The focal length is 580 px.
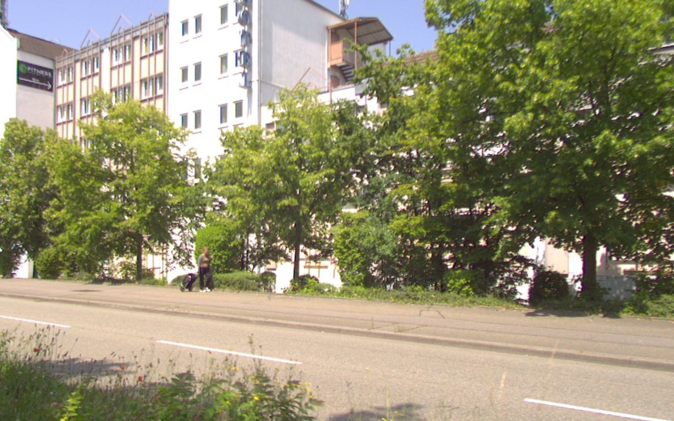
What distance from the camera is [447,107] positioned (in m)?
16.5

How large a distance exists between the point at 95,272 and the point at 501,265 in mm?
19043

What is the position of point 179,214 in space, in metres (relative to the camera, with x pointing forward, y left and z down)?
(24.71, 6.87, 0.16)

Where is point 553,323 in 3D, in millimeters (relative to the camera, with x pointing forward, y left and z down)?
(13024, -4459, 2312)

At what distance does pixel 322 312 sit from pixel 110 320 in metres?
5.22

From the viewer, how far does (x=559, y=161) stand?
14087 millimetres

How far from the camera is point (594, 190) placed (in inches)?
528

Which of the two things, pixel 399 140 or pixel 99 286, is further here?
pixel 99 286

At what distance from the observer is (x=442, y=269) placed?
17872mm

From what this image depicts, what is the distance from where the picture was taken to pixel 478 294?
16.7m

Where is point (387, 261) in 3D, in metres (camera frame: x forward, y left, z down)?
(18.81, -1.53, 1.58)

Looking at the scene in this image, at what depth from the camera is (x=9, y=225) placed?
92.5 ft

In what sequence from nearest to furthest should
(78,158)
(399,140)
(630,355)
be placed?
1. (630,355)
2. (399,140)
3. (78,158)

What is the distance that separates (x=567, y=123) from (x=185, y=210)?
627 inches

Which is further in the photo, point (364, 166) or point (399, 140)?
point (364, 166)

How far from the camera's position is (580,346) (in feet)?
33.3

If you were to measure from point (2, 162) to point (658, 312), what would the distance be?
1174 inches

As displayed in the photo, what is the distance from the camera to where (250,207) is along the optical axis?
19521 millimetres

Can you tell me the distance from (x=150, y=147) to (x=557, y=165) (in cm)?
1675

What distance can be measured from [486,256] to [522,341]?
6010 mm

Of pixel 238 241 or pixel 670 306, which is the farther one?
pixel 238 241

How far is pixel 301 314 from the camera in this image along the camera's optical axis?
14296 millimetres

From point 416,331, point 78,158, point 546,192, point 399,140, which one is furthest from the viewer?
point 78,158
